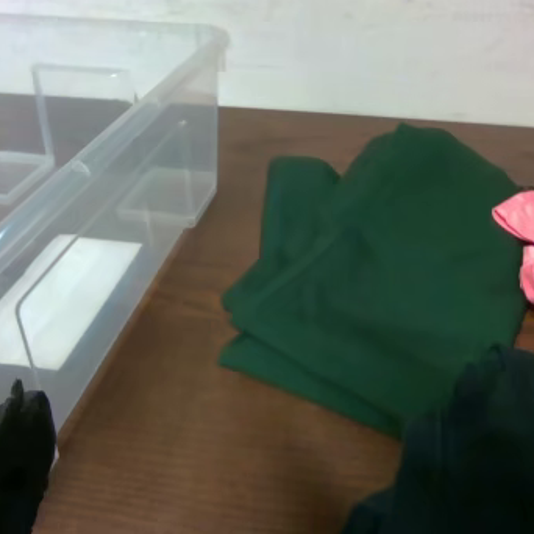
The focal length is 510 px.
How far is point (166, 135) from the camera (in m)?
0.33
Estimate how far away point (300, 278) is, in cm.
31.5
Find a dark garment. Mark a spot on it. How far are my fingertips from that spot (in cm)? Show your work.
Where the fingertips would meet: at (301, 436), depth ≈ 9.5 cm
Dark garment: at (375, 299), depth ≈ 31.6 cm
Ahead = object depth - fingertip depth = 31.6 - 9.5 = 22.1 cm
Right of the fingertips ≈ 4.5 cm
Down from the fingertips ≈ -0.5 cm
Straight-line distance = sqrt(ahead^2 + right^2 + down^2) = sqrt(22.1^2 + 4.5^2 + (-0.5)^2) = 22.6 cm
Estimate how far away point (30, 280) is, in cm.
20.7
